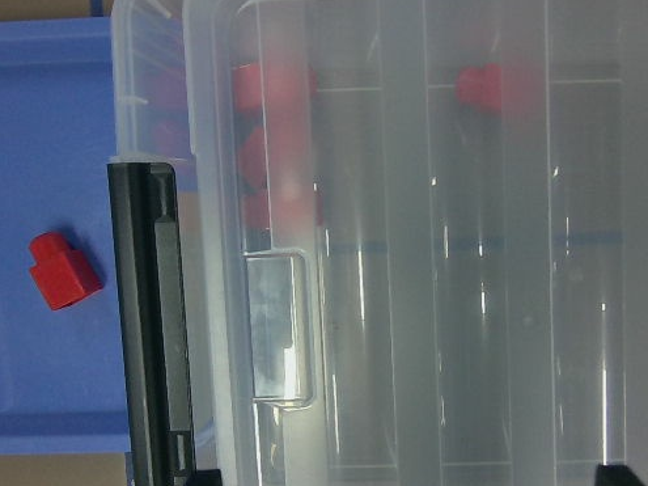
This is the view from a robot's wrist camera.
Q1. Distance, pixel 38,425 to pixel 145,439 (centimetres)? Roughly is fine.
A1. 24 centimeters

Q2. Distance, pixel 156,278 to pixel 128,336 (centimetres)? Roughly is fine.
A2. 3 centimeters

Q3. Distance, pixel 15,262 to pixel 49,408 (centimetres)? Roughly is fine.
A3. 12 centimeters

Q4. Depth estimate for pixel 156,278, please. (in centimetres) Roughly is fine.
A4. 32 centimeters

